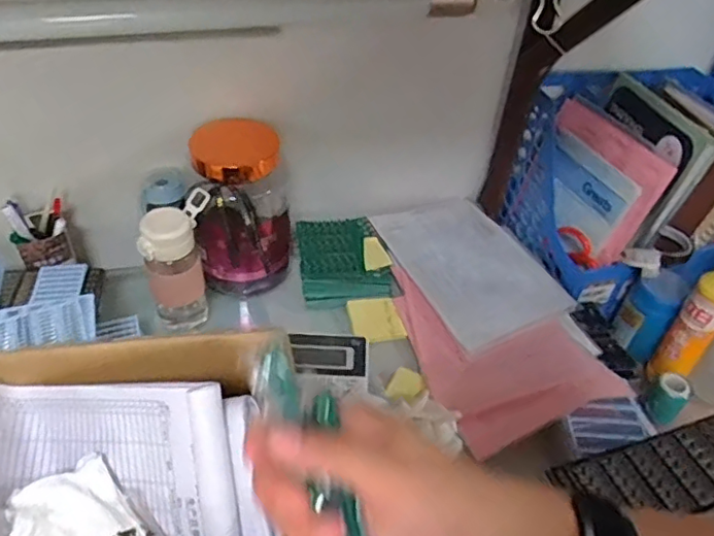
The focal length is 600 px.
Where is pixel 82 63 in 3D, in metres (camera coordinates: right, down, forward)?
(-0.371, -0.277, 0.798)

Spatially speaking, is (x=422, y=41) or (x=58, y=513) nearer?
(x=58, y=513)

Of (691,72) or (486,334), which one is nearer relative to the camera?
(486,334)

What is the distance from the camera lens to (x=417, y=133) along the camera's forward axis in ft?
3.325

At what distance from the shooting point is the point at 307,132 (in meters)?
0.977

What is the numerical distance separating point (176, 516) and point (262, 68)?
1.941 feet

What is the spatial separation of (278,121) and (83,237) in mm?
355

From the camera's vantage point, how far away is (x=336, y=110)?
38.20 inches

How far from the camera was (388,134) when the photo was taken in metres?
1.013

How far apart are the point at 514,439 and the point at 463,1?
19.39 inches

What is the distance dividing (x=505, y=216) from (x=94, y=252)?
700 mm

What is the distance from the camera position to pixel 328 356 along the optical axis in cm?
79.5

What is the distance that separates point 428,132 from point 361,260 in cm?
26.2

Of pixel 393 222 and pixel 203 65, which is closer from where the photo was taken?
pixel 203 65

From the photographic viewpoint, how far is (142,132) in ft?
2.871

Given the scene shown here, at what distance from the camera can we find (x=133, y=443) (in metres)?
0.479

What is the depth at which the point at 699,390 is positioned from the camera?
89.2 cm

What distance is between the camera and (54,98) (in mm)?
813

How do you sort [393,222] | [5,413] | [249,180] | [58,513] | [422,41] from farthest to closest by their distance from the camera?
[393,222]
[422,41]
[249,180]
[5,413]
[58,513]

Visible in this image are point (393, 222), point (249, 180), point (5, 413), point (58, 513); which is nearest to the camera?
point (58, 513)

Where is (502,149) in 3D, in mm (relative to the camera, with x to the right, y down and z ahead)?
(246, -200, 1015)

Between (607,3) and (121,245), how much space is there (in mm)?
763

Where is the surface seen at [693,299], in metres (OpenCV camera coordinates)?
(0.464, 0.043, 0.832)
